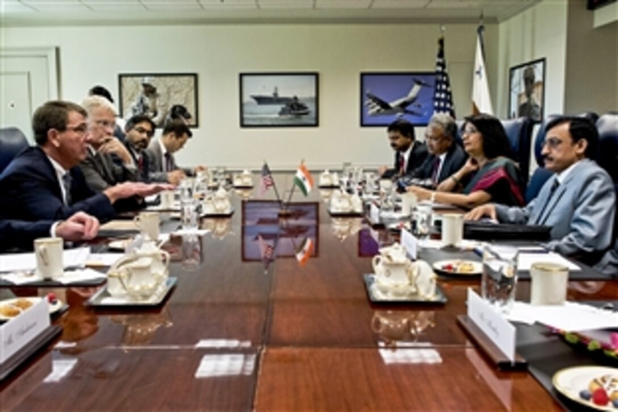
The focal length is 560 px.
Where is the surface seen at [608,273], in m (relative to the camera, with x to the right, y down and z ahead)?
(0.83, 0.19, 1.55)

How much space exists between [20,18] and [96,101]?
450cm

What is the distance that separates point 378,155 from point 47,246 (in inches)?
231

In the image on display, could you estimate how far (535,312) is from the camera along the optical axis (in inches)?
45.3

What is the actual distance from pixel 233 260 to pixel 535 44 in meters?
5.35

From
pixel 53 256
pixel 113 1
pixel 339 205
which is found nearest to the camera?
pixel 53 256

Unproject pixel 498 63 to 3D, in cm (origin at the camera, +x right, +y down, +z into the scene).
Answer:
(235, -177, 697)

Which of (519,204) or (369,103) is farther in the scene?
(369,103)

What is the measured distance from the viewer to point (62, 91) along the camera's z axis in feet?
22.8

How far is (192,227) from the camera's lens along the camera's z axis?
87.0 inches

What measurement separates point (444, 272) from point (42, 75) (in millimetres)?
6744

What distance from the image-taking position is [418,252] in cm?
174

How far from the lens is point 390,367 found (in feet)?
3.00

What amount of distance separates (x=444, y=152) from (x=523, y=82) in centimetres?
285

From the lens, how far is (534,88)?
596 cm

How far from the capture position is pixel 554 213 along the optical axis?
6.84 feet

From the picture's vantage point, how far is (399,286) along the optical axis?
1.27 m

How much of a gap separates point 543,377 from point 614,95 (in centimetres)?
542

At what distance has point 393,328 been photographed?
3.57 ft

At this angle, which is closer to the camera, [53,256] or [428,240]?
[53,256]

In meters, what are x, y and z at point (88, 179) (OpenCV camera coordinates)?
(-1.14, -0.13, 2.90)

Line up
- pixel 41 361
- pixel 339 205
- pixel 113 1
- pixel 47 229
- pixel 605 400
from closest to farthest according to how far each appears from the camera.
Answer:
pixel 605 400 < pixel 41 361 < pixel 47 229 < pixel 339 205 < pixel 113 1

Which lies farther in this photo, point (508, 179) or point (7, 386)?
point (508, 179)
